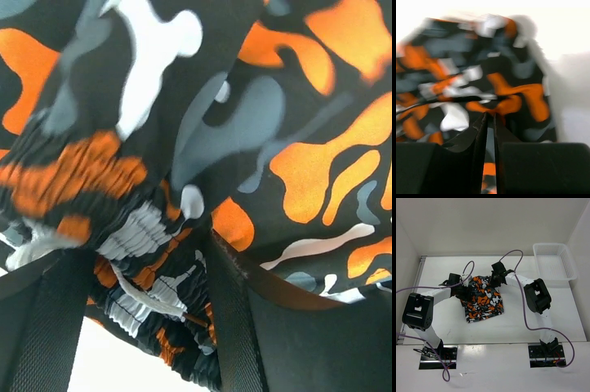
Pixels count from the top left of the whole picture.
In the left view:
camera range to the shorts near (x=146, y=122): 4 in
